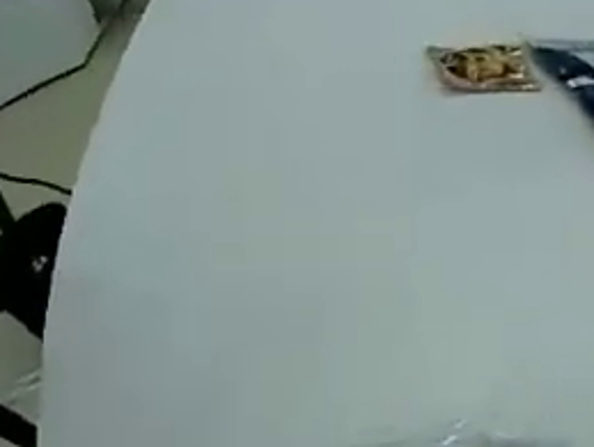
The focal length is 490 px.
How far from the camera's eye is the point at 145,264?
0.708ft

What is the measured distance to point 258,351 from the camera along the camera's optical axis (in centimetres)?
17.5

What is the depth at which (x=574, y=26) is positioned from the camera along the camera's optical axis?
319 millimetres

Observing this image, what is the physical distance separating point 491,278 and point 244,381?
102 millimetres

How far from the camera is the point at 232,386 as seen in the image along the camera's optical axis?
0.550 ft

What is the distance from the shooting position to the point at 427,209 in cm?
20.5

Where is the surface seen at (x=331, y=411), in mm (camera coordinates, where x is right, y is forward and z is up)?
(10, 154, -62)

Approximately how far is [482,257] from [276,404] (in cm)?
9.9

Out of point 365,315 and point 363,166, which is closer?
point 365,315

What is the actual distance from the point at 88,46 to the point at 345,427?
8.727ft

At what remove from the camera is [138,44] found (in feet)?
1.300

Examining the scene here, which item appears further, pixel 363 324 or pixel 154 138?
pixel 154 138

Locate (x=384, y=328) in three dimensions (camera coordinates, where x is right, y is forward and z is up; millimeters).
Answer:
(31, 170, -38)

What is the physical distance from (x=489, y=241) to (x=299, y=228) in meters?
0.081

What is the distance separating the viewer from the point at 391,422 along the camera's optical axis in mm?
147

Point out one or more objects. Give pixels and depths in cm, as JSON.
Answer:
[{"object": "large white oval table", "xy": [386, 285], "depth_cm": 18.3}, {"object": "smaller tan flat packet", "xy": [482, 65], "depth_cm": 28.2}]

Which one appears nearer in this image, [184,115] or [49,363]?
[49,363]

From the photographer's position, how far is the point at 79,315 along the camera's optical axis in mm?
206
